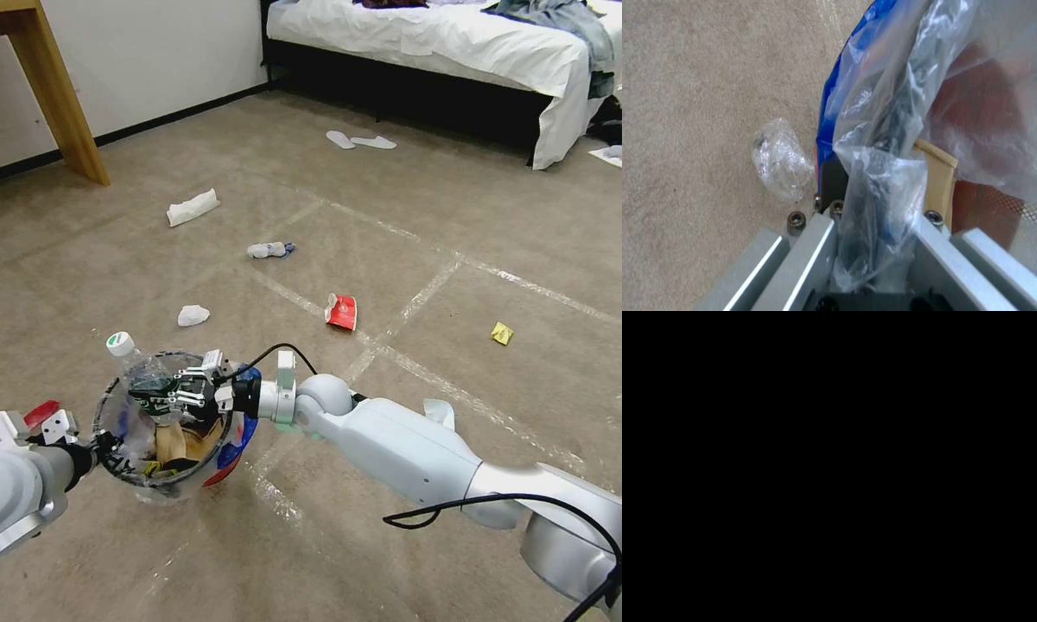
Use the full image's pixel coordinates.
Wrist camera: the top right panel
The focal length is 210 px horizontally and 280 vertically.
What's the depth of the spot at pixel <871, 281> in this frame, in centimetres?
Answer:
Looking through the camera, the spot at pixel <871, 281> is about 8.3 cm away.
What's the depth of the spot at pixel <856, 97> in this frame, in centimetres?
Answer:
Looking through the camera, the spot at pixel <856, 97> is about 11.1 cm away.
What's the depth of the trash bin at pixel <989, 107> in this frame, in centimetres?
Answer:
Looking through the camera, the trash bin at pixel <989, 107> is about 16.2 cm away.
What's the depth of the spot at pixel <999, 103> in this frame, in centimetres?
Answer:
Looking through the camera, the spot at pixel <999, 103> is about 15.9 cm away.
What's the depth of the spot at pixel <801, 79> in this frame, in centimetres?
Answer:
Looking through the camera, the spot at pixel <801, 79> is about 40.1 cm away.
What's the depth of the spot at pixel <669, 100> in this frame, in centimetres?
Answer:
Looking through the camera, the spot at pixel <669, 100> is about 31.8 cm away.
